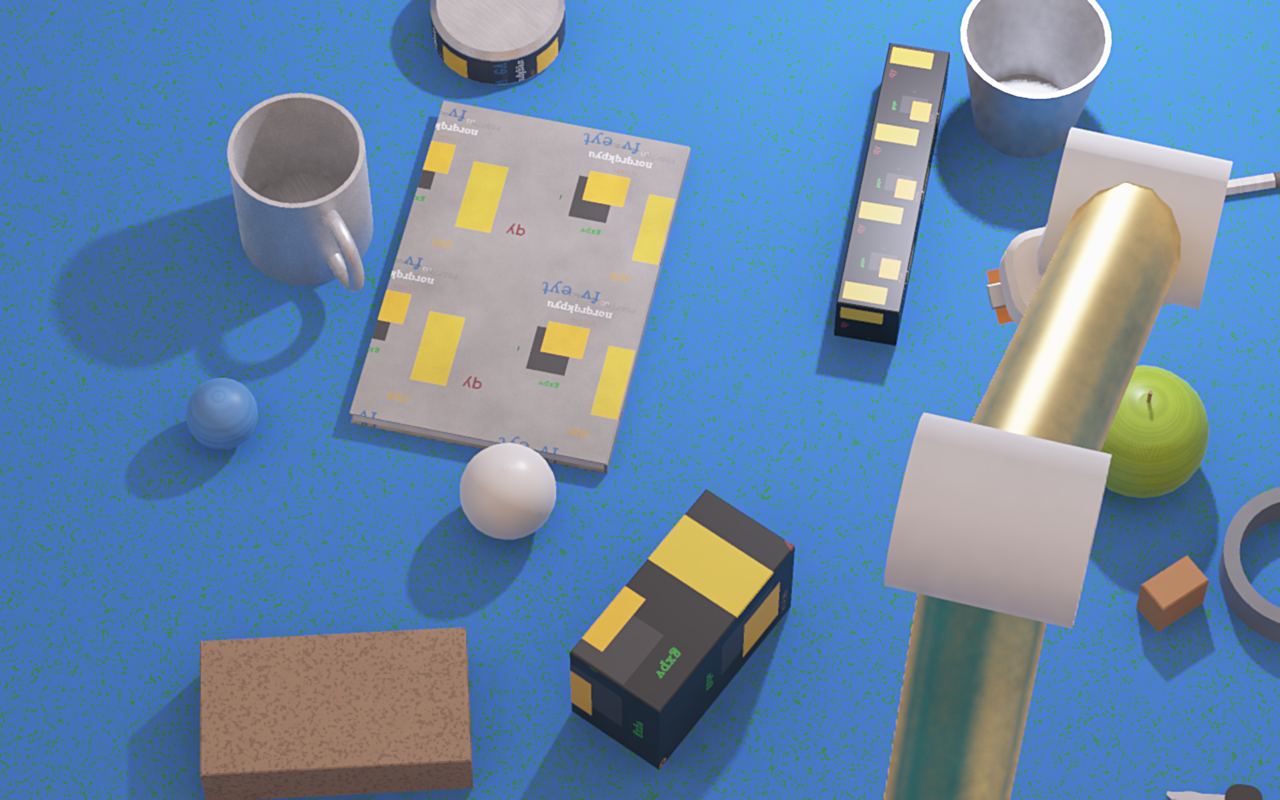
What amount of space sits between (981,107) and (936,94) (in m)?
0.030

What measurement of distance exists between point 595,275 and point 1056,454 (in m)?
0.871

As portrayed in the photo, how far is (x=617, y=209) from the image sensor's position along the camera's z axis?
2.455 m

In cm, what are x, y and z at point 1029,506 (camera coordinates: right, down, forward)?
(15.4, 4.2, 157.0)

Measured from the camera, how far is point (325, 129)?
95.70 inches

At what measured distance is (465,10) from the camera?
250.2 cm

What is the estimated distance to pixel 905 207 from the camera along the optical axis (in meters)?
2.423

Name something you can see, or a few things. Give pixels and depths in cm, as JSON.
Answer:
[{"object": "box", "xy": [681, 628], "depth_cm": 223.8}, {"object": "mug", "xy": [302, 190], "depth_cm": 247.2}]

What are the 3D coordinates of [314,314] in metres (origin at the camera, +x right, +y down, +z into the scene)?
(-0.199, -0.052, 2.432)

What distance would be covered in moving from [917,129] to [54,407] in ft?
1.816

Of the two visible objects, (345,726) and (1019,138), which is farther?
(1019,138)

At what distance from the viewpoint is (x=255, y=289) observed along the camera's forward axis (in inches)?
96.09

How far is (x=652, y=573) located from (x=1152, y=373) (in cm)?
32.4

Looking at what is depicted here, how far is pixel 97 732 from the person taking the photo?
2.292m

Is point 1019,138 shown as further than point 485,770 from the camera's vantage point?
Yes

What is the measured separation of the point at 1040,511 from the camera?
1570mm

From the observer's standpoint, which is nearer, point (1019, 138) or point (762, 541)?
point (762, 541)

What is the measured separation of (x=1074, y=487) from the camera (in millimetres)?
1574
